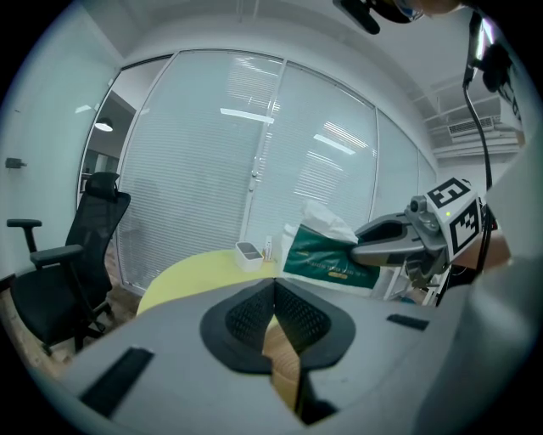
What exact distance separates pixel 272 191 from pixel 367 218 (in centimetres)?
88.8

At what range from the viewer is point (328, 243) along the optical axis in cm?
15.7

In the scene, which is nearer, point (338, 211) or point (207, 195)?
point (207, 195)

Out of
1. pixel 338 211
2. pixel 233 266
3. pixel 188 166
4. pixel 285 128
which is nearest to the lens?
pixel 233 266

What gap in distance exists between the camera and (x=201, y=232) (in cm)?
77.2

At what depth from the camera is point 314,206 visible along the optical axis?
17.5cm

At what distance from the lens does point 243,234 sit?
2.672 ft

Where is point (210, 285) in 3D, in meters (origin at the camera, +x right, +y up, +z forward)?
(-0.195, -0.222, 0.354)

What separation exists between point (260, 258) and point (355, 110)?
1481mm

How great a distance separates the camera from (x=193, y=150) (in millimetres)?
703

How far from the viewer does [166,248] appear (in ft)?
2.404

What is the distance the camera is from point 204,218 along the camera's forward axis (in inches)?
30.20

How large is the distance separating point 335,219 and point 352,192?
97.3cm

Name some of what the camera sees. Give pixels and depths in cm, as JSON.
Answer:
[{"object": "pack", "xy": [327, 259], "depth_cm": 15.4}]

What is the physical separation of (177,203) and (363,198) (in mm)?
1426

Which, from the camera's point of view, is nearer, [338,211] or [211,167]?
[211,167]

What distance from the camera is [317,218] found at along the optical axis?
16.5 cm

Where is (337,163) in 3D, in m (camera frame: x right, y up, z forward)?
(0.502, 0.408, 0.885)
